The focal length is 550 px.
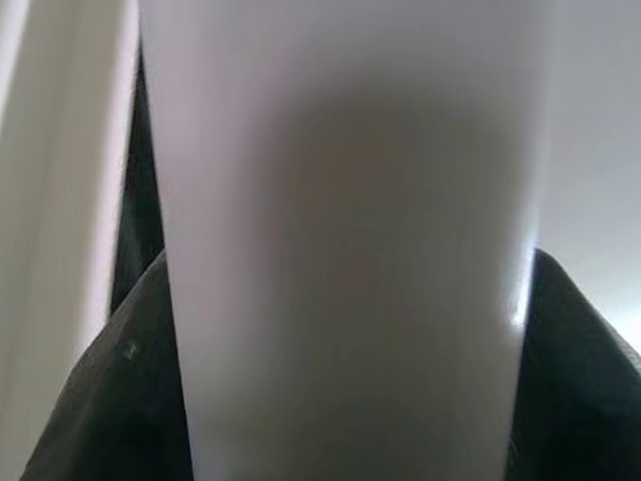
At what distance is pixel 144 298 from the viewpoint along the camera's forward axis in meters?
0.06

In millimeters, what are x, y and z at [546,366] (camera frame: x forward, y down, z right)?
(62, 14, 25)

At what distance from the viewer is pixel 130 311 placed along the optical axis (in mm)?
63

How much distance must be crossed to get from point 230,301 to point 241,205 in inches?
0.40

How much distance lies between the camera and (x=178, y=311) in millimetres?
60

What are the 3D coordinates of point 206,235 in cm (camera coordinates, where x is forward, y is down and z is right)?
(5.5, 0.0, -1.2)

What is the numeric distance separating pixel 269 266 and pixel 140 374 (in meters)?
0.02

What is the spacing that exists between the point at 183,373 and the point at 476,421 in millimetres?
33

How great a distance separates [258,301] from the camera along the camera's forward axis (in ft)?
0.18

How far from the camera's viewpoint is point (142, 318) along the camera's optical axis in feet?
0.20

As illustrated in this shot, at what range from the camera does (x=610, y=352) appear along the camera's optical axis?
0.06 meters

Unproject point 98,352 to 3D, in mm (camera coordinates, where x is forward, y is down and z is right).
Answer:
(60, 13, -25)

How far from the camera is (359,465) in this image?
5.9 cm

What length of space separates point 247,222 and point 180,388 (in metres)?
0.02

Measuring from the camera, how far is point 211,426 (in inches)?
2.39

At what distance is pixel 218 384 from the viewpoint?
59 mm

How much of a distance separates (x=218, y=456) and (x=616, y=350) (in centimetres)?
4.6
